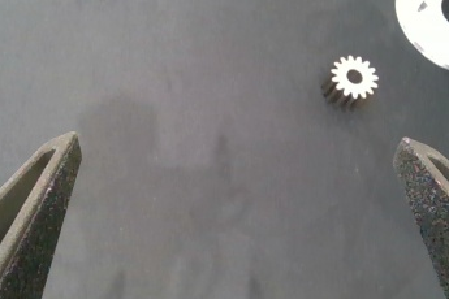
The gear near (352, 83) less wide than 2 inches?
yes

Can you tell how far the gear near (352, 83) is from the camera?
14.5 inches

